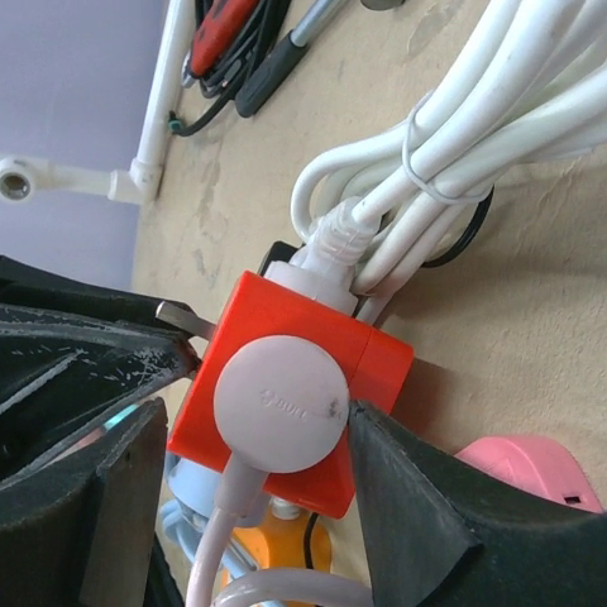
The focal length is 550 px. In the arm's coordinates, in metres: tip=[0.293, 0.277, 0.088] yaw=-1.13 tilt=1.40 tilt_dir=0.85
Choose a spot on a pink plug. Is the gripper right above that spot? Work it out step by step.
Pink plug: at (527, 462)
Where the gripper would land: (257, 408)
Offset right in the image ≈ 0.033 m
Offset up in the image ≈ -0.014 m
Image right, in the arm's axes = (cos(yaw), sin(yaw)) = (cos(-1.13), sin(-1.13)) = (0.427, -0.904)
Image up, in the arm's axes = (-sin(yaw), cos(yaw)) = (0.904, 0.427)
Move = offset right × image right + offset up × image up = 0.033 × (0.427, -0.904) + (-0.014) × (0.904, 0.427) = (0.001, -0.036) m
Goal = tip + move = (0.293, 0.277) + (0.001, -0.036) = (0.294, 0.241) m
Length of the move = √(0.001² + (-0.036)²) = 0.036 m
Lined up (within 0.02 m)? 0.036 ≥ 0.02, so no
